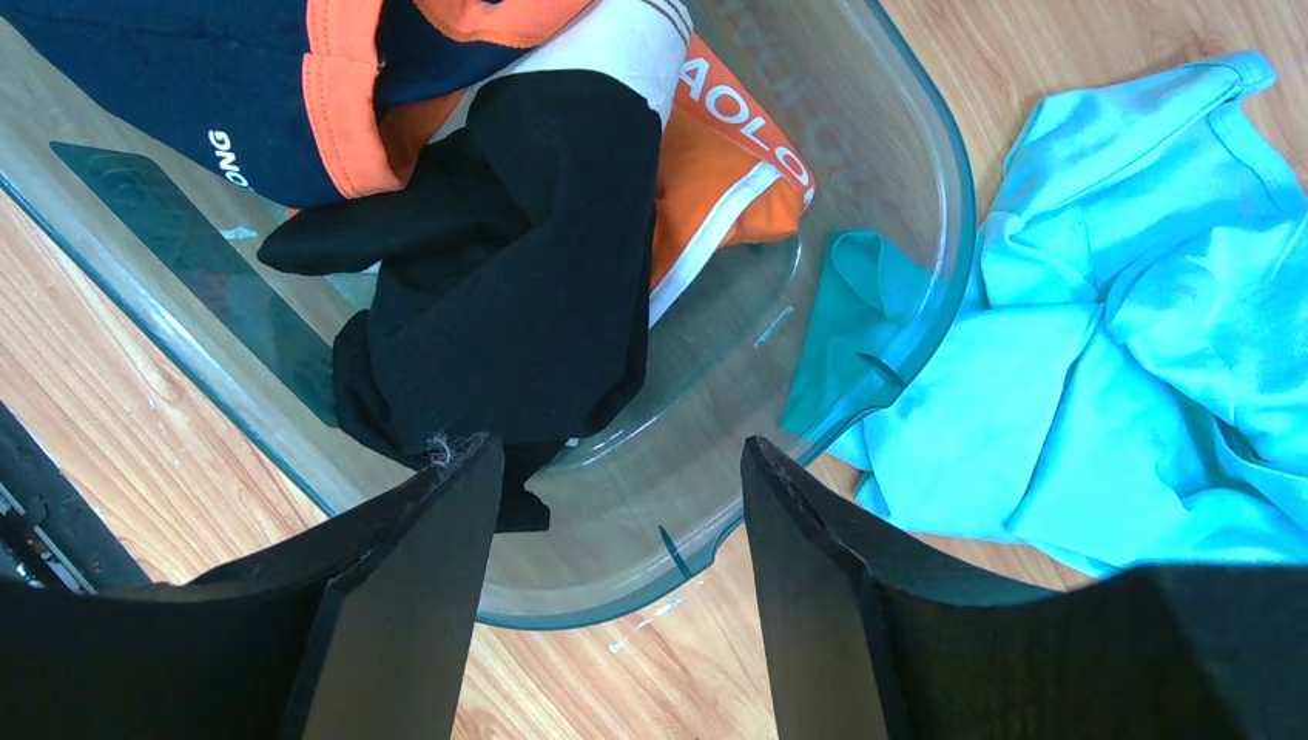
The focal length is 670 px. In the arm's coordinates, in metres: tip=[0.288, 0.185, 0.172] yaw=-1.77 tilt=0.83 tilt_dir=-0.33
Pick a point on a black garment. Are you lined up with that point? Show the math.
Black garment: at (509, 278)
Going straight down, the gripper lands at: (598, 411)
Error right in the image ≈ -0.028 m
Error up in the image ≈ 0.042 m
Image right, in the arm's axes = (cos(yaw), sin(yaw)) = (cos(-1.77), sin(-1.77)) = (-0.198, -0.980)
Image up, in the arm's axes = (-sin(yaw), cos(yaw)) = (0.980, -0.198)
Move = error right × image right + error up × image up = -0.028 × (-0.198, -0.980) + 0.042 × (0.980, -0.198) = (0.047, 0.019) m
New position = tip + move = (0.288, 0.185) + (0.047, 0.019) = (0.335, 0.204) m
Distance to move = √(0.047² + 0.019²) = 0.051 m
Lined up (within 0.02 m)? 0.051 ≥ 0.02, so no
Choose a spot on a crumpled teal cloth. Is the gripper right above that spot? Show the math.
Crumpled teal cloth: at (1111, 339)
Going straight down, the gripper lands at: (598, 411)
Error right in the image ≈ 0.238 m
Error up in the image ≈ 0.025 m
Image right, in the arm's axes = (cos(yaw), sin(yaw)) = (cos(-1.77), sin(-1.77)) = (-0.198, -0.980)
Image up, in the arm's axes = (-sin(yaw), cos(yaw)) = (0.980, -0.198)
Move = error right × image right + error up × image up = 0.238 × (-0.198, -0.980) + 0.025 × (0.980, -0.198) = (-0.023, -0.238) m
New position = tip + move = (0.288, 0.185) + (-0.023, -0.238) = (0.265, -0.053) m
Distance to move = √((-0.023)² + (-0.238)²) = 0.239 m
Lined up (within 0.02 m)? 0.239 ≥ 0.02, so no
